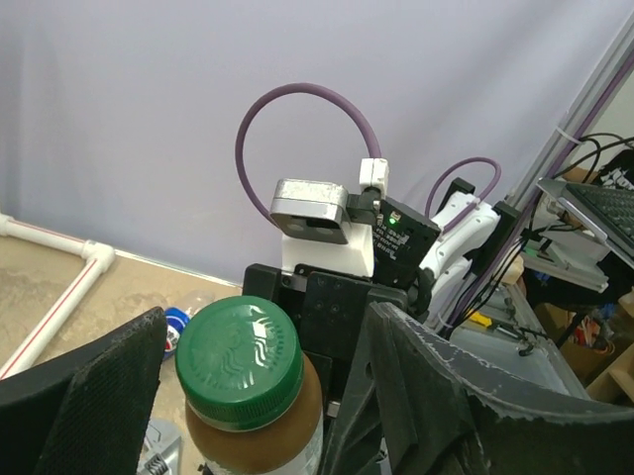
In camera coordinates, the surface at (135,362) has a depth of 10 centimeters.
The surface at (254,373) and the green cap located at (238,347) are 1 centimeter apart.
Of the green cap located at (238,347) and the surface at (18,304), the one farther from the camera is the surface at (18,304).
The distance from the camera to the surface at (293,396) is 14 centimeters.
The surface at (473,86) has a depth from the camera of 64 centimeters.
